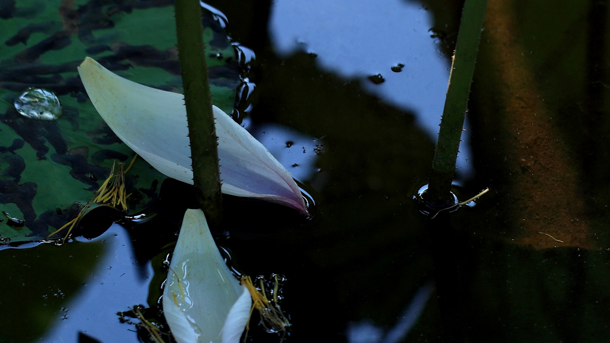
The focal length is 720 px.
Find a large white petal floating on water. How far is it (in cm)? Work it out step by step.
Position in the image: (171, 138)
Endpoints: (78, 70), (307, 211)
Size in the image = √((307 − 78)² + (211 − 70)²) = 269 px
Actual size ≈ 10.5 cm
Distance from the camera = focal length × actual size / size in the image = 720 × 10.5 / 269 = 28.1 cm
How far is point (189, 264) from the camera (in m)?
0.254
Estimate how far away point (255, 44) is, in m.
0.356
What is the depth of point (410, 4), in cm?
38.0
